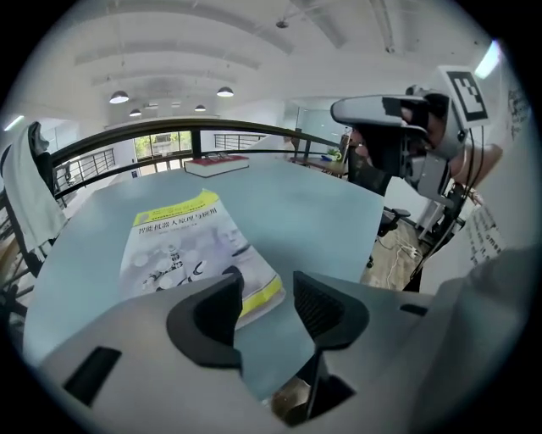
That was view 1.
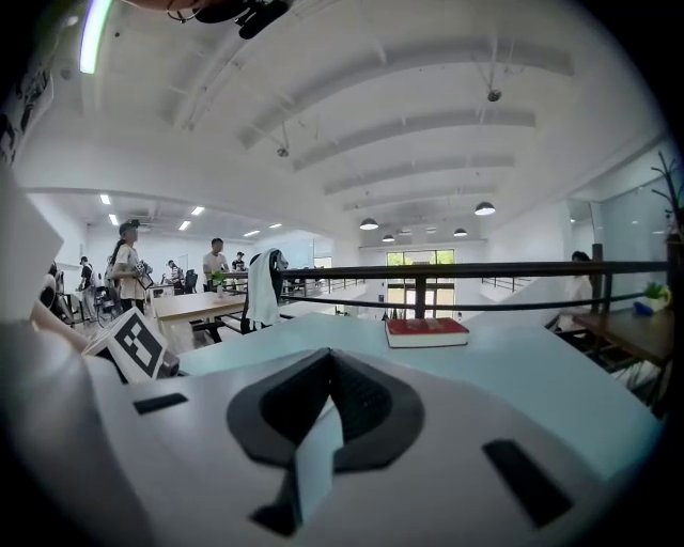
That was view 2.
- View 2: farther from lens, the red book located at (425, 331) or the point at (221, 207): The point at (221, 207).
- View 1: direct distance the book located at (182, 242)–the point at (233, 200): 0.173 m.
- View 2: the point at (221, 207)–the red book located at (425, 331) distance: 3.568 m.
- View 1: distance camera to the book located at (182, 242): 0.167 m.
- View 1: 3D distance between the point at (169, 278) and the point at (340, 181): 0.748 m.
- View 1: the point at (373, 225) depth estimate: 0.282 m.
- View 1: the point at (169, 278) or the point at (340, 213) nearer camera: The point at (169, 278).
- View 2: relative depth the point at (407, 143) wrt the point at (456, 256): -2.284 m.
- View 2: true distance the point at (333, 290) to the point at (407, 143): 4.693 m.
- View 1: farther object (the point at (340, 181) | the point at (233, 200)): The point at (340, 181).
